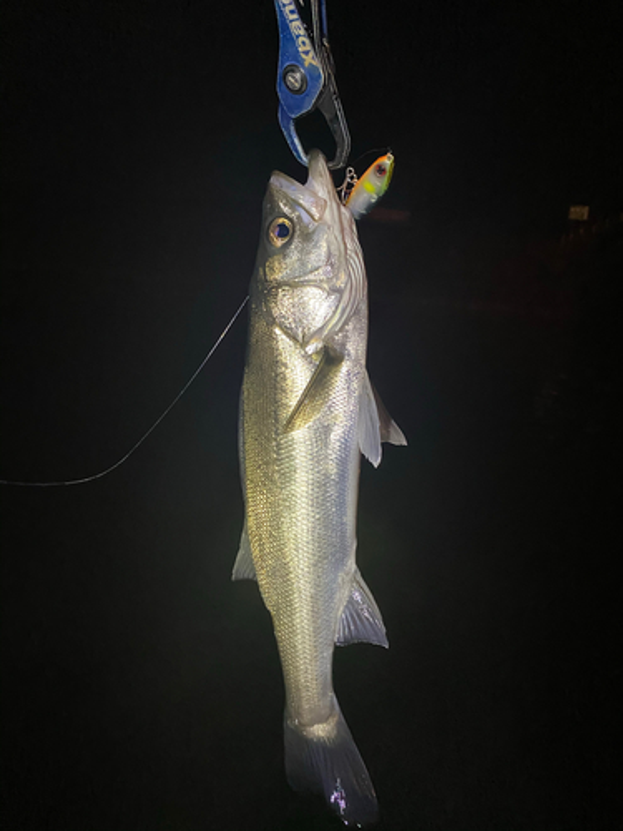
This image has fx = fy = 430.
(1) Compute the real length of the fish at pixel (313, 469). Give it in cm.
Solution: Around 44.2 centimetres, longest side.
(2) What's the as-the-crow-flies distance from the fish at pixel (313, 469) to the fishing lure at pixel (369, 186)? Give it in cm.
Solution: About 18.7 centimetres, straight-line.
